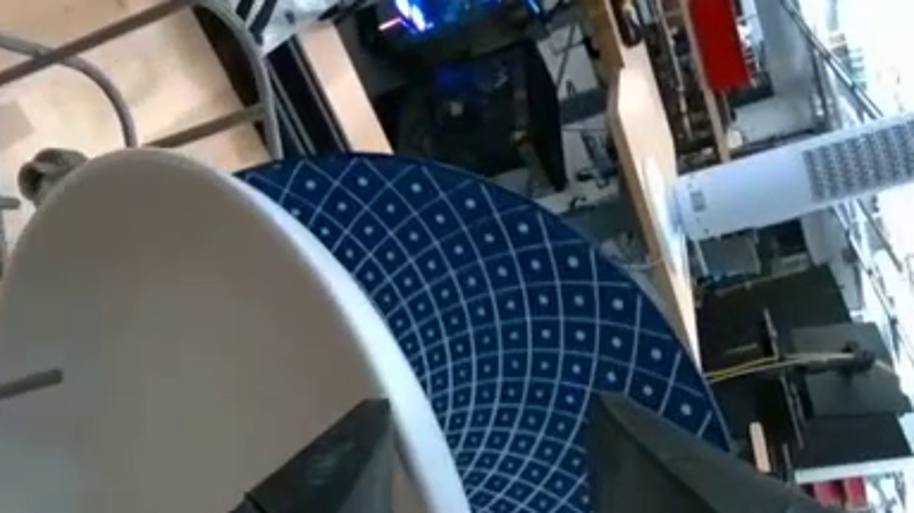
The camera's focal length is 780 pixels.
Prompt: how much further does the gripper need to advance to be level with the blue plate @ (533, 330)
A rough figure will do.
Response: 9 cm

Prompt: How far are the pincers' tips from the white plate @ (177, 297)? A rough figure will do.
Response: 9 cm

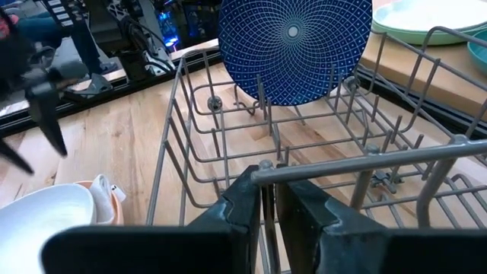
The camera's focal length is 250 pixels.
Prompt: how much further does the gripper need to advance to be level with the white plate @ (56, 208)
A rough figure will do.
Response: 13 cm

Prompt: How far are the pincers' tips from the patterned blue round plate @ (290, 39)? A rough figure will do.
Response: 28 cm

